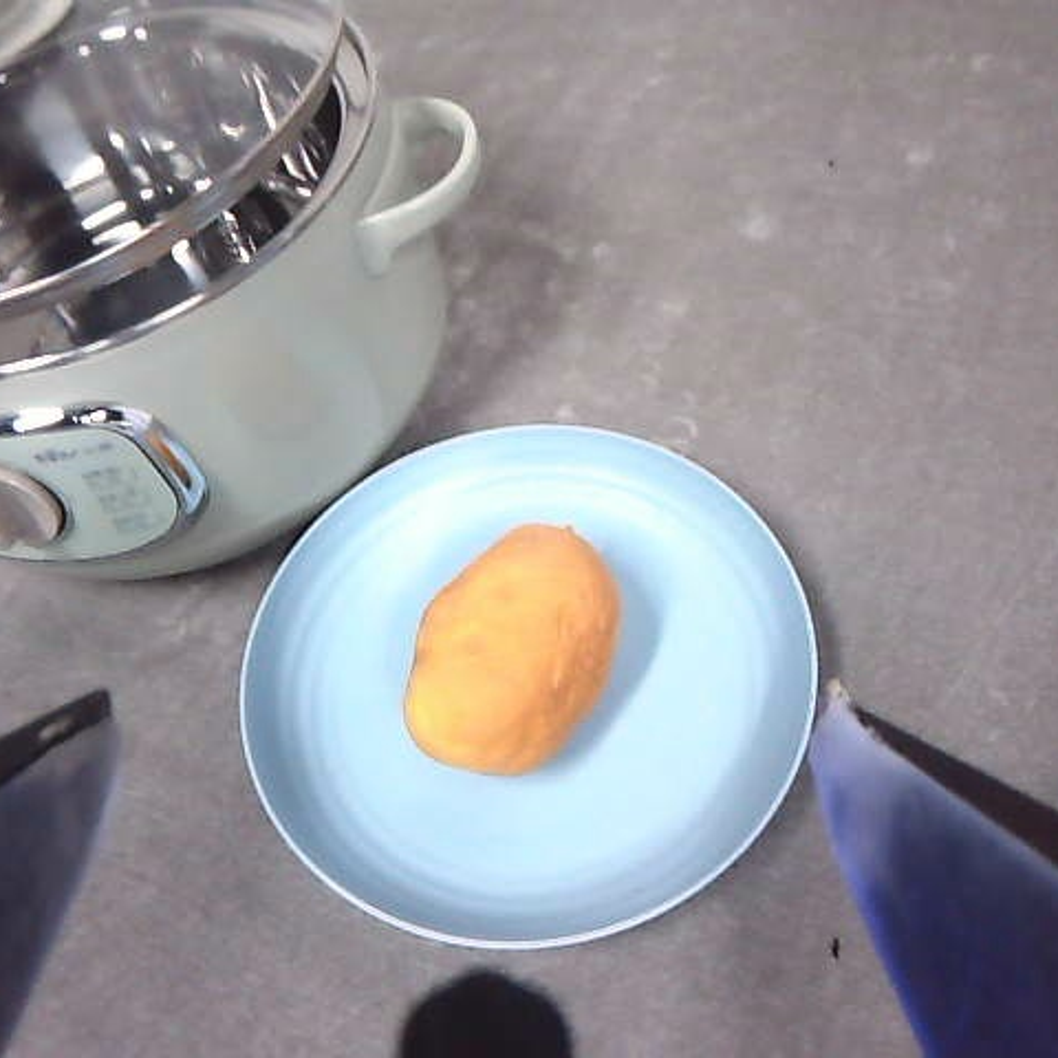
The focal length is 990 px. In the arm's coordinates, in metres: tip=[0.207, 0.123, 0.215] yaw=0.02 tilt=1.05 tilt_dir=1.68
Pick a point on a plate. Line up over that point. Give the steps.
Plate: at (563, 854)
Going straight down, the gripper lands at: (563, 1048)
Offset right in the picture: about 0.003 m
Offset up in the picture: about 0.056 m
Picture right, in the arm's axes = (cos(yaw), sin(yaw)) = (cos(0.02), sin(0.02)) = (1.000, 0.020)
Picture up, in the arm's axes = (-sin(yaw), cos(yaw)) = (-0.020, 1.000)
Move = offset right * picture right + offset up * picture up = 0.003 * (1.000, 0.020) + 0.056 * (-0.020, 1.000) = (0.002, 0.056) m
New position = tip + move = (0.207, 0.123) + (0.002, 0.056) = (0.209, 0.179) m
Distance to move = sqrt(0.002^2 + 0.056^2) = 0.056 m
Lined up to begin with (within 0.02 m)? 0.056 >= 0.02, so no
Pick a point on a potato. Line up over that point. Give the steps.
Potato: at (519, 638)
Going straight down, the gripper lands at: (563, 1048)
Offset right in the picture: about -0.005 m
Offset up in the picture: about 0.104 m
Picture right, in the arm's axes = (cos(yaw), sin(yaw)) = (cos(0.02), sin(0.02)) = (1.000, 0.020)
Picture up, in the arm's axes = (-sin(yaw), cos(yaw)) = (-0.020, 1.000)
Move = offset right * picture right + offset up * picture up = -0.005 * (1.000, 0.020) + 0.104 * (-0.020, 1.000) = (-0.007, 0.104) m
New position = tip + move = (0.207, 0.123) + (-0.007, 0.104) = (0.200, 0.227) m
Distance to move = sqrt((-0.007)^2 + 0.104^2) = 0.104 m
Lined up to begin with (within 0.02 m)? 0.104 >= 0.02, so no
